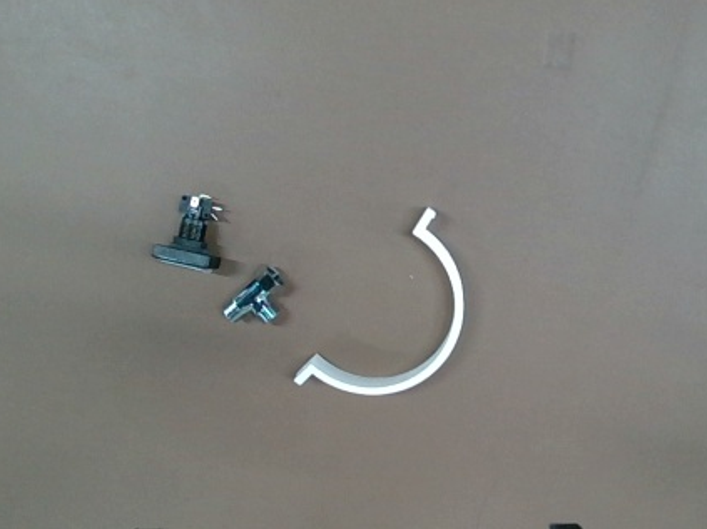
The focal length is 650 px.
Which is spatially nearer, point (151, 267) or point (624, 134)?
point (624, 134)

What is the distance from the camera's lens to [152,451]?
2.058 ft

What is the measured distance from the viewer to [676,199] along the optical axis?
20.80 inches

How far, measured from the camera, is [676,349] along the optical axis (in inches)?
21.51

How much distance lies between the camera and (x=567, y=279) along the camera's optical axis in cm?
55.0

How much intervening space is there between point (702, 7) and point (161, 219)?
1.592 ft

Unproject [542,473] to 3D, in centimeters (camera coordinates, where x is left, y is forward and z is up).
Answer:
(-17.5, 58.0, -19.4)

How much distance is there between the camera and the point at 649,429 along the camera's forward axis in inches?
22.06

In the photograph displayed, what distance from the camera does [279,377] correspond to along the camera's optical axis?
1.965ft

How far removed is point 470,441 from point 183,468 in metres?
0.277

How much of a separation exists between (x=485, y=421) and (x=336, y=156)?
272 mm

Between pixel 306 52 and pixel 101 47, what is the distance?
17.7 cm

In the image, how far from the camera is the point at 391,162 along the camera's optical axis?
0.556 meters

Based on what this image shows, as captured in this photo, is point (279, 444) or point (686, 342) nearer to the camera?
point (686, 342)

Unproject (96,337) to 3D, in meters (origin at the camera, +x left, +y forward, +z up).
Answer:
(0.238, 0.616, -0.069)

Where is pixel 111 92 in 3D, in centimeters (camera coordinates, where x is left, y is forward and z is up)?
(20.7, 57.9, 14.7)

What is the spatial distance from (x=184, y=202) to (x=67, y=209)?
11.3 centimetres

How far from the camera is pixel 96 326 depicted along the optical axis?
61.4cm

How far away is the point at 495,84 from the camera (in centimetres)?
53.4

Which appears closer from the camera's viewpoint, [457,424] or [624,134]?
[624,134]

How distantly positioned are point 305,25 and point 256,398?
33.0 cm
